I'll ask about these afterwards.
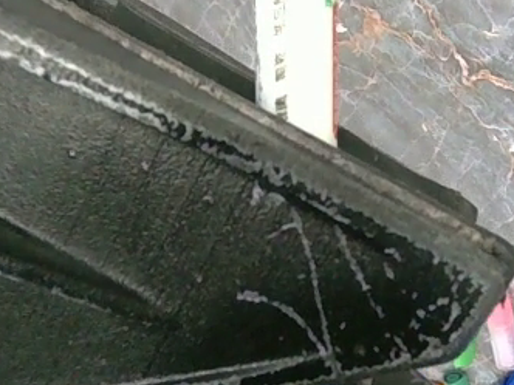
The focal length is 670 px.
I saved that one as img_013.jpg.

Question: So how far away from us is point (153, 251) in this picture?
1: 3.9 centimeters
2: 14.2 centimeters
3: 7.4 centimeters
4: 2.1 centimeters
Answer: 3: 7.4 centimeters

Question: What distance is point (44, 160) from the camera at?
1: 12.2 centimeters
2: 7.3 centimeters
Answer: 2: 7.3 centimeters

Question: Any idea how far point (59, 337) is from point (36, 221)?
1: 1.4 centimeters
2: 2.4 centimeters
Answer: 1: 1.4 centimeters

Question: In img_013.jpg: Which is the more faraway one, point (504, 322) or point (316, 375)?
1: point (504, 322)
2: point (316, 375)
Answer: 1: point (504, 322)

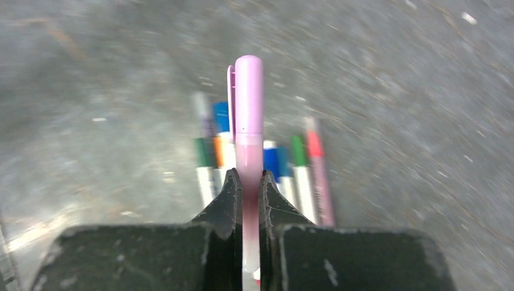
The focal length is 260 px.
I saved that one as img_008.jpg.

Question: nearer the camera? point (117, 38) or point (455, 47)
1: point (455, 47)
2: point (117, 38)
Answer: 1: point (455, 47)

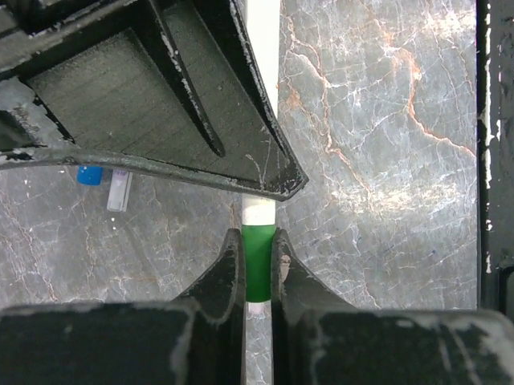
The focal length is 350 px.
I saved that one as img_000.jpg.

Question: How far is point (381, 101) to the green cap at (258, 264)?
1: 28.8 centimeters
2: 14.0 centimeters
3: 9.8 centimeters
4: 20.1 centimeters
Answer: 4: 20.1 centimeters

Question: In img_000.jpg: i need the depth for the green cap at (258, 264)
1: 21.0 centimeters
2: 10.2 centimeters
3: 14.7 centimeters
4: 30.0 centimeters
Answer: 2: 10.2 centimeters

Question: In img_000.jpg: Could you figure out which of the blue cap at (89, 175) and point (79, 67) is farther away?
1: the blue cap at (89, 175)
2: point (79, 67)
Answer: 1: the blue cap at (89, 175)

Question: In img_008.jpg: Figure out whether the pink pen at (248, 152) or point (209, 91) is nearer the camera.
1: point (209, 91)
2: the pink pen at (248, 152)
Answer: 2: the pink pen at (248, 152)

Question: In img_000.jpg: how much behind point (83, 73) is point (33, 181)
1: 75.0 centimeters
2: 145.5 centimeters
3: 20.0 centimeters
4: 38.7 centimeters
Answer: 3: 20.0 centimeters

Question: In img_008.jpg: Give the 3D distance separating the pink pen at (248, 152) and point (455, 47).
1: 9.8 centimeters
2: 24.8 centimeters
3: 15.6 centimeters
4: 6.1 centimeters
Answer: 2: 24.8 centimeters

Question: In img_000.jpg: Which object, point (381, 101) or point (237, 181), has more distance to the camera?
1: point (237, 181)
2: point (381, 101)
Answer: 2: point (381, 101)

